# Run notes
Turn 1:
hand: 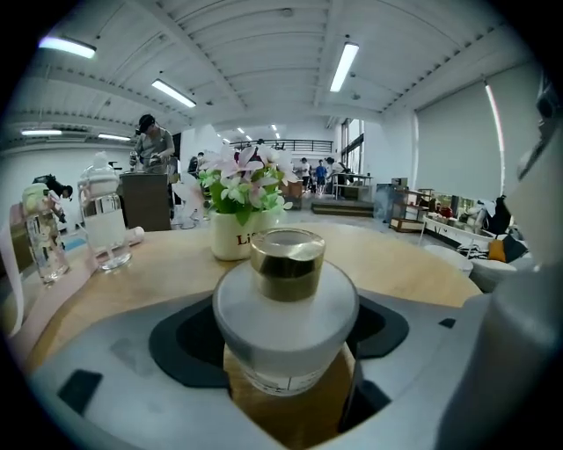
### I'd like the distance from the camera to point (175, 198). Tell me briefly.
3.13 meters or so.

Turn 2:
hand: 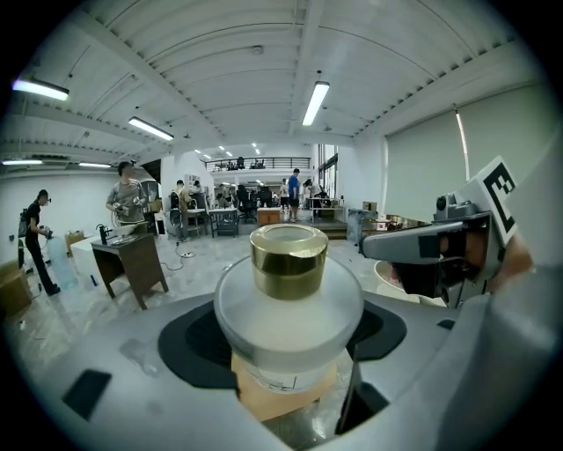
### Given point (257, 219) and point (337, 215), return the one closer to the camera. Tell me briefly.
The nearer one is point (257, 219).

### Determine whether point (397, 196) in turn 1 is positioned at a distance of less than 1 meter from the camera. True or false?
False.

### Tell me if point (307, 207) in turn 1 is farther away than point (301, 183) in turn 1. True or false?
True.

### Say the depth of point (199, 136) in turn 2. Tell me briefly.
It's roughly 2.80 meters from the lens.

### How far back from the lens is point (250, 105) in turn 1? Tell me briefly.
Looks like 2.74 meters.

